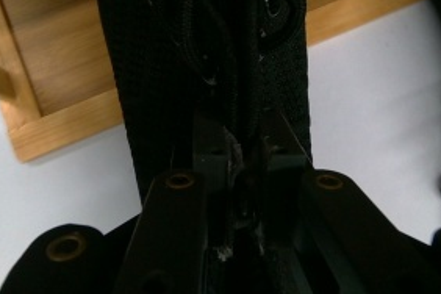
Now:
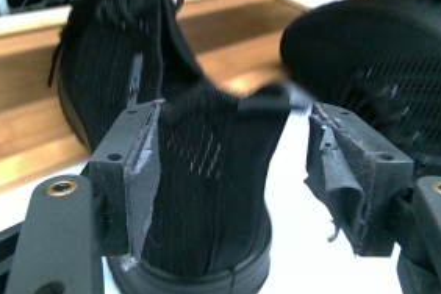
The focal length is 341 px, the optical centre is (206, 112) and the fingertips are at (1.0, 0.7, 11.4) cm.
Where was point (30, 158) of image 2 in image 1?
[78, 115]
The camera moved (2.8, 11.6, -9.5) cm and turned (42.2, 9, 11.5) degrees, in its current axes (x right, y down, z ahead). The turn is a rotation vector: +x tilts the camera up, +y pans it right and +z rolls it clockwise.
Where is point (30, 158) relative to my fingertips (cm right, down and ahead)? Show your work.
Match in image 1: (78, 115)
Lens distortion: small
Corrected for the turn = (78, 115) rotated by (-42.2, -9, -11.5) degrees = (-23, 499)
Shift in y = 499 - 158 = 341 px
Pixels from centre = 499 - 112 = 387 px
Depth = (focal length * move down - pixels from centre * move ahead) / shift = (341 * 11.6 - 387 * (-9.5)) / 341 = (3955.6 - (-3676.5)) / 341 = 7632.1 / 341 = 22.4 cm
Right of the camera = (x - centre x) * depth / focal length = (30 - 206) * 22.4 / 341 = -11.6 cm
Down from the camera = (y - centre y) * depth / focal length = (158 - 112) * 22.4 / 341 = 3.0 cm
From the fingertips = (right, down, depth) - fingertips = (-11.6, 3.0, 22.4) - (1.0, 0.7, 11.4) = (-12.6, 2.3, 11.0) cm
If I closed now, would that point be between the fingertips? no
